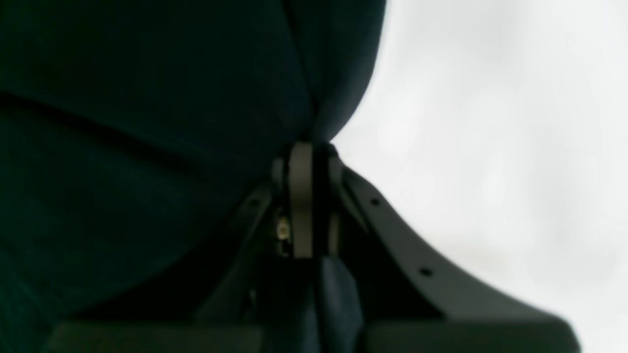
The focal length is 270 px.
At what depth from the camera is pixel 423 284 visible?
0.053 metres

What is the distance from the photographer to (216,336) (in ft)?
0.124

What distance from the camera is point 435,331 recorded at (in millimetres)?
37

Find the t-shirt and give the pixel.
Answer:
(147,123)

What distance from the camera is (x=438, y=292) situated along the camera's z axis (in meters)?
0.051
